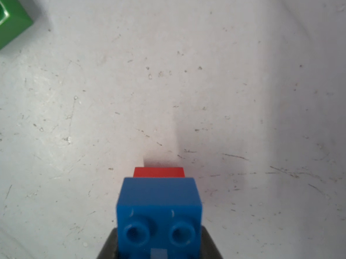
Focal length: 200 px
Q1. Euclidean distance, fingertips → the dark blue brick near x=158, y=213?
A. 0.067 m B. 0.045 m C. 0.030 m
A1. C

